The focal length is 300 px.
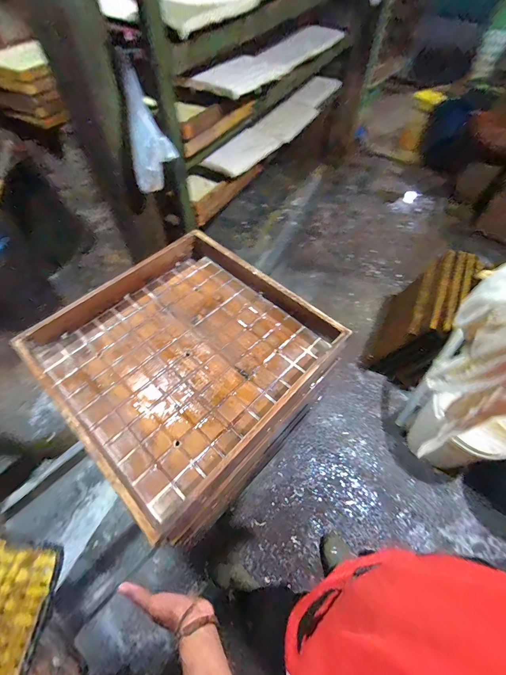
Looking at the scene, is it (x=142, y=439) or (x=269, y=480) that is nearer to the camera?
(x=142, y=439)

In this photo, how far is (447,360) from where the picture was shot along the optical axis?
1.885 ft

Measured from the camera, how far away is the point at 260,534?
4.109ft

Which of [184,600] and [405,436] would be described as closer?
[184,600]

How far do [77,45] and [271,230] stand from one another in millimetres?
1659

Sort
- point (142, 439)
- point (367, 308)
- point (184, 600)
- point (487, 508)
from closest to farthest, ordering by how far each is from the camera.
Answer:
point (184, 600) < point (142, 439) < point (487, 508) < point (367, 308)

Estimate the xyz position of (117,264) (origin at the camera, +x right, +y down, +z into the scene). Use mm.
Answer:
(-1046, -560, 2323)

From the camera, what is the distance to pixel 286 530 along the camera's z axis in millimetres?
1261

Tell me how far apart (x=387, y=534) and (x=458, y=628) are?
121.7 centimetres

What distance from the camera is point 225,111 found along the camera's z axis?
1332 millimetres

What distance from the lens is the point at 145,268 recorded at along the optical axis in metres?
0.892

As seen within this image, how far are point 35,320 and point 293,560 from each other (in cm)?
210.7

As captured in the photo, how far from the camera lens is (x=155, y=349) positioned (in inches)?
29.70

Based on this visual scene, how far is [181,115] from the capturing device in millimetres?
1334

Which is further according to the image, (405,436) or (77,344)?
(405,436)

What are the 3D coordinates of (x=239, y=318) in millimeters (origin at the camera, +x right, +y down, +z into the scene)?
(-37, -51, 809)

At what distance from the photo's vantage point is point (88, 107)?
3.676 ft

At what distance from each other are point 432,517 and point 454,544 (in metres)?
0.112

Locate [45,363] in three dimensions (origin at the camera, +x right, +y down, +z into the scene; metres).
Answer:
(-0.510, 0.064, 0.739)

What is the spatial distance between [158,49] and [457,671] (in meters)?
1.495

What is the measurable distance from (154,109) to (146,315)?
80.8cm

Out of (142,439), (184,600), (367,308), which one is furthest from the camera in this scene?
(367,308)

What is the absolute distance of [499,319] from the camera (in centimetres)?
42.0
